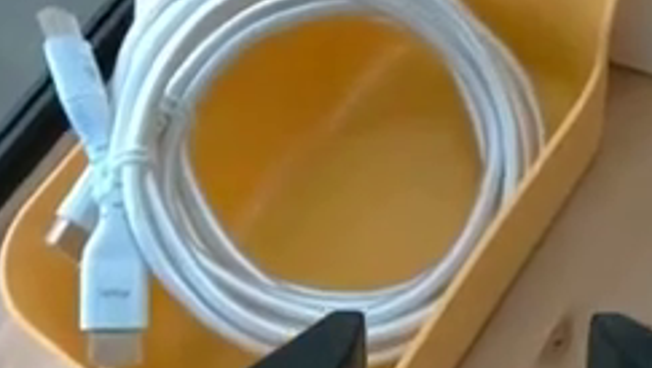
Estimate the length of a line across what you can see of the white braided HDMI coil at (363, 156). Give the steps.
True size ≈ 15.0 cm
Opposite edges: (81, 137), (528, 168)
Size in the image = √((528 − 81)² + (168 − 137)²) = 448 px
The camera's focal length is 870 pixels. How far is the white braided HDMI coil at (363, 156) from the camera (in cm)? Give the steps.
Depth = focal length × true size ÷ size in the image = 870 × 15.0 ÷ 448 = 29.1 cm
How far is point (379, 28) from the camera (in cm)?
38.2
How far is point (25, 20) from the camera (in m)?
2.04
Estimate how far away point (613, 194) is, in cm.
32.2
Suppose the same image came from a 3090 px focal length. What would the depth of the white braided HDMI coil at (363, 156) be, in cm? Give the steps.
Depth = focal length × true size ÷ size in the image = 3090 × 15.0 ÷ 448 = 103.5 cm
